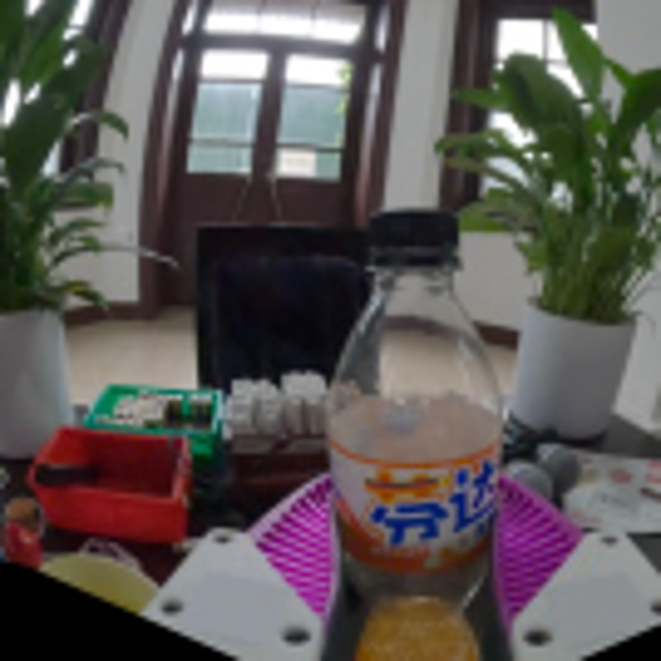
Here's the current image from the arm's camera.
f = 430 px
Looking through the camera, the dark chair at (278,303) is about 86.1cm away.
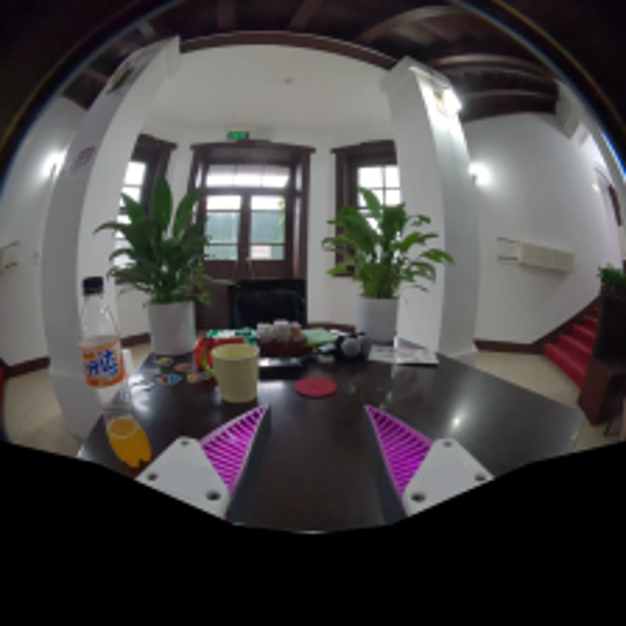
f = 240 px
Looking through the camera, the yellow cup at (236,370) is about 40.3cm away.
